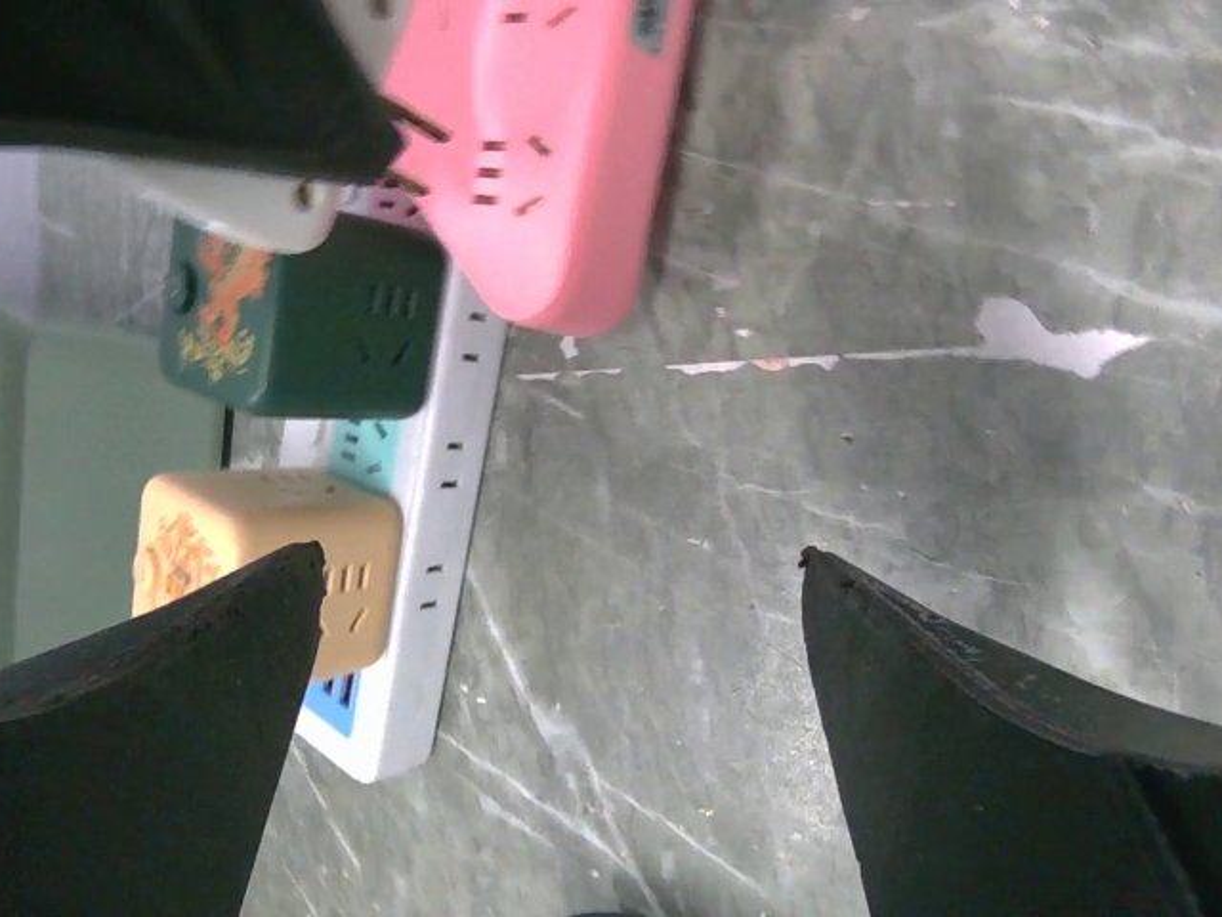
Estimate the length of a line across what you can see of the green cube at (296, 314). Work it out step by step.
Actual span ~ 7.3 cm
Edges: (168, 309), (435, 320)
Span in the image = sqrt((435 - 168)**2 + (320 - 309)**2) = 267 px
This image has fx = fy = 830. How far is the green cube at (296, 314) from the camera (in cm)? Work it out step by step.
Depth = focal length * actual span / span in the image = 830 * 7.3 / 267 = 22.7 cm
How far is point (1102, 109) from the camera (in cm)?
17.0
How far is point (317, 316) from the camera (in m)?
0.216
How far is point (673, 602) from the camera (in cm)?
23.7
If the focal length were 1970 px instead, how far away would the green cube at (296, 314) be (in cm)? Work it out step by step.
Depth = focal length * actual span / span in the image = 1970 * 7.3 / 267 = 53.9 cm
